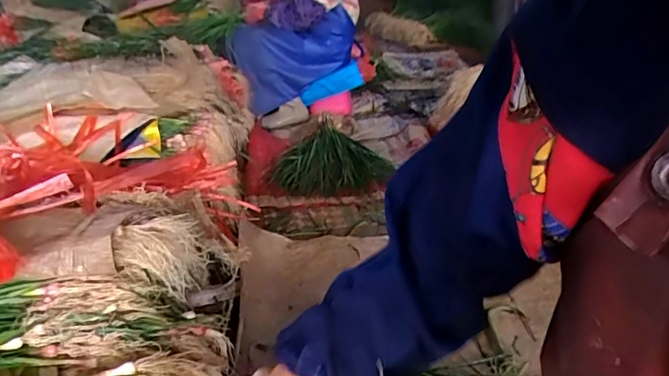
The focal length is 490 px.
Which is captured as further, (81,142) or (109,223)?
(81,142)

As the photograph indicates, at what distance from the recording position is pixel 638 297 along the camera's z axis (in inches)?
8.04

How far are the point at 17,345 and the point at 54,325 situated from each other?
1.71 inches

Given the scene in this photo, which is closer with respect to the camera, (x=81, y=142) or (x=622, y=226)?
(x=622, y=226)

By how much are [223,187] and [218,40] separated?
4.853 feet

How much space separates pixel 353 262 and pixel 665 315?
1103 mm

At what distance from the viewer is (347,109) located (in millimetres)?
2523

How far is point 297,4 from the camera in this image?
2371mm

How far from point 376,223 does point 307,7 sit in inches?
53.06

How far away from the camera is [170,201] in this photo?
0.815 meters

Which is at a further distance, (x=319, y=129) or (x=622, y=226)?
(x=319, y=129)

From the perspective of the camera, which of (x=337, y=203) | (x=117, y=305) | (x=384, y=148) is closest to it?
(x=117, y=305)

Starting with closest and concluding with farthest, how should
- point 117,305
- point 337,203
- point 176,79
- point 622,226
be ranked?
point 622,226 < point 117,305 < point 176,79 < point 337,203

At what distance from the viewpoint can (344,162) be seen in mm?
1781

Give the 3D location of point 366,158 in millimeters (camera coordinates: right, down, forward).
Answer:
(120, -110, 1818)

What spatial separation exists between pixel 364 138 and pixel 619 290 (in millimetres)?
1896

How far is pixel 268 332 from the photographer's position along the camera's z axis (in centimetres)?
99.7

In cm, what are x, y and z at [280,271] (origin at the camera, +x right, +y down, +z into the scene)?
(-13.2, 20.5, 119.5)

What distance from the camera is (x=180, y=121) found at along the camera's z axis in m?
1.229

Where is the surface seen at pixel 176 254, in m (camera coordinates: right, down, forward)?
(-0.242, 0.101, 0.746)

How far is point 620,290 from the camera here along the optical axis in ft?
0.705

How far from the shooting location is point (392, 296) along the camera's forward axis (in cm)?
40.6

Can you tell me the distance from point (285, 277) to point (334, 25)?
1554mm
